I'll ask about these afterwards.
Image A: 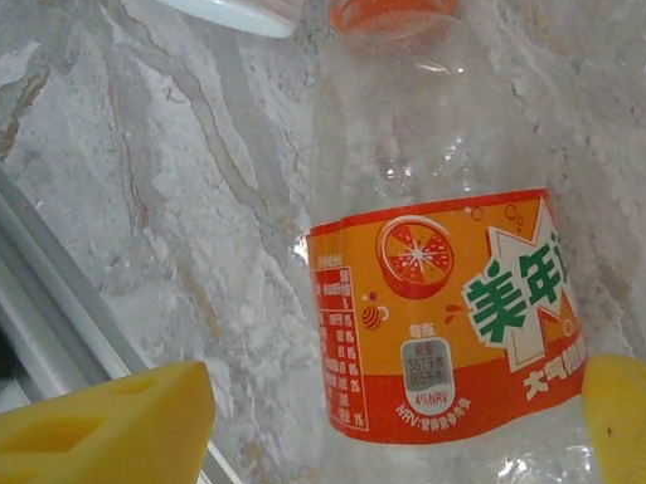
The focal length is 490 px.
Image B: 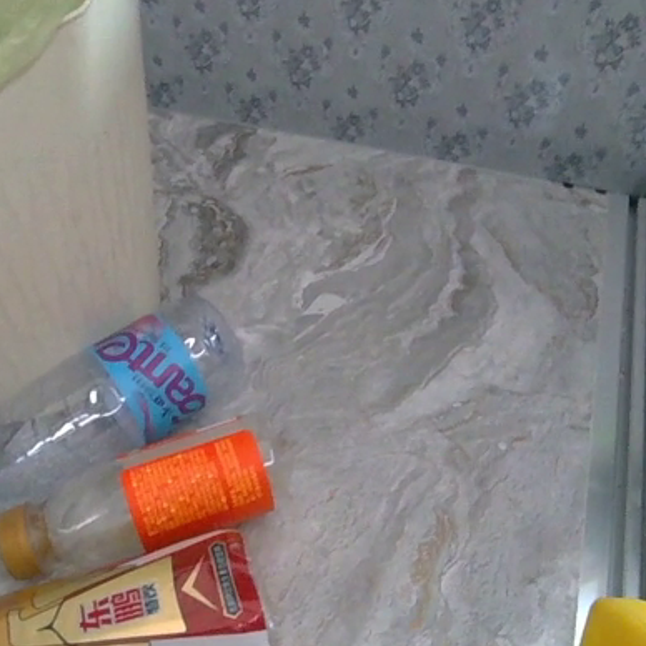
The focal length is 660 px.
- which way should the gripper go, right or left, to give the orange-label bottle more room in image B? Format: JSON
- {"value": "right"}
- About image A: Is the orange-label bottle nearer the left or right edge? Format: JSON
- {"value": "right"}
